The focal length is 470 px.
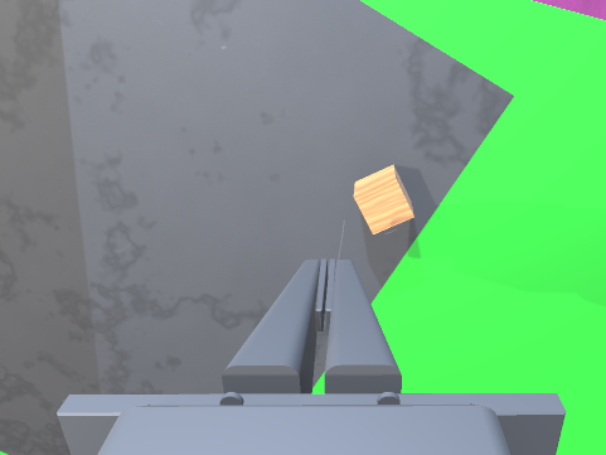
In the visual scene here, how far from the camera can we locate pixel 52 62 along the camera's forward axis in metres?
0.241

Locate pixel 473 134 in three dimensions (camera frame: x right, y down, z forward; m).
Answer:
(0.086, -0.047, 0.224)

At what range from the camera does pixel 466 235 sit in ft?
0.810

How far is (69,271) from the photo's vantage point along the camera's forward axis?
290mm

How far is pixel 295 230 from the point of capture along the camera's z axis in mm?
259

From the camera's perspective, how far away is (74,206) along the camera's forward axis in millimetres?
272

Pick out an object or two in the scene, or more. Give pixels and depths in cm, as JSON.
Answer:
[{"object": "block", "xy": [383, 199], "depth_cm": 22.2}]

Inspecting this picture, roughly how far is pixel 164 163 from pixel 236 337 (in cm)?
11.2

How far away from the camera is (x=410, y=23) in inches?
8.20

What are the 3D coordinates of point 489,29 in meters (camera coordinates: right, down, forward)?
(0.087, -0.092, 0.204)

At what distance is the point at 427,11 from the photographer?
0.205m

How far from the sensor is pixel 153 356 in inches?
12.13
